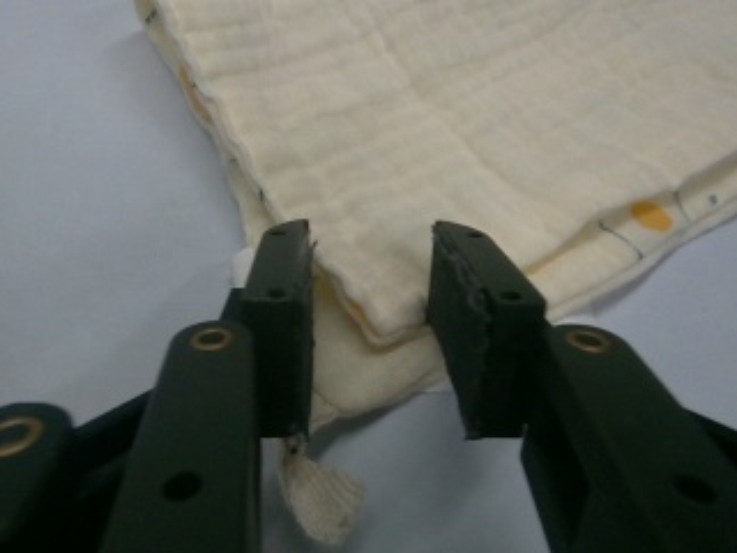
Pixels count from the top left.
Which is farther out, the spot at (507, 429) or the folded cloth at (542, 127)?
The more distant is the folded cloth at (542, 127).
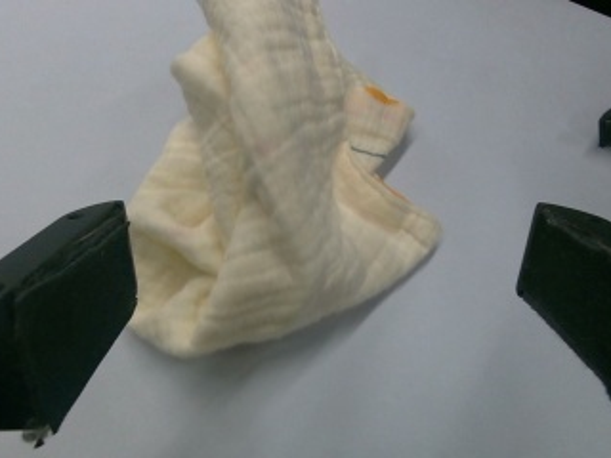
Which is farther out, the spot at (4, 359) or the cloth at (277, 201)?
The more distant is the cloth at (277, 201).
